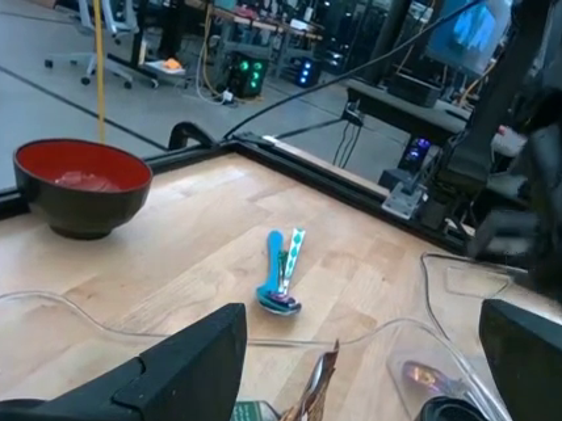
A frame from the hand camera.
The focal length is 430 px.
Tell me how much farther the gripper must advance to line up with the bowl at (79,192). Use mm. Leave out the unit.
243
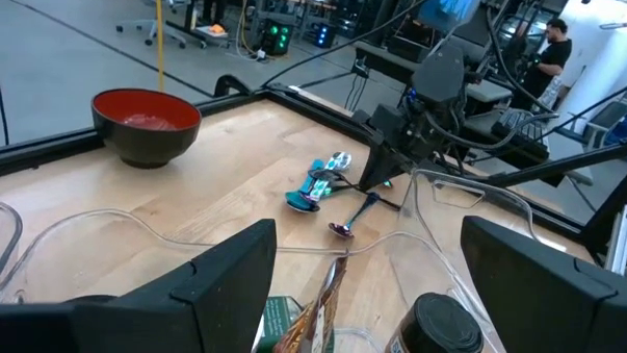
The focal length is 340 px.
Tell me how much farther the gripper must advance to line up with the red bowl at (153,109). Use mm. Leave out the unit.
331
